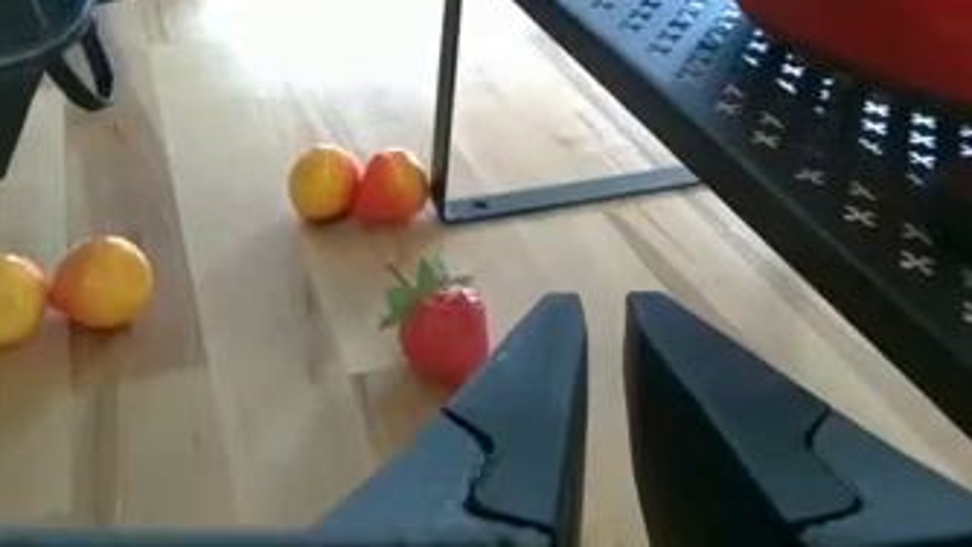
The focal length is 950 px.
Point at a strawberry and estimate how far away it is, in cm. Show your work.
Pixel: (435, 306)
Edge pixels: (402, 345), (476, 292)
Apparent size = √((476 − 402)² + (345 − 292)²) = 91 px
Actual size ≈ 3.0 cm
Distance from the camera = focal length × actual size / apparent size = 950 × 3.0 / 91 = 31.3 cm
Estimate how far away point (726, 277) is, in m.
0.392
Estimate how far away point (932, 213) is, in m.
0.175
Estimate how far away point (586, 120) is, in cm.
50.4
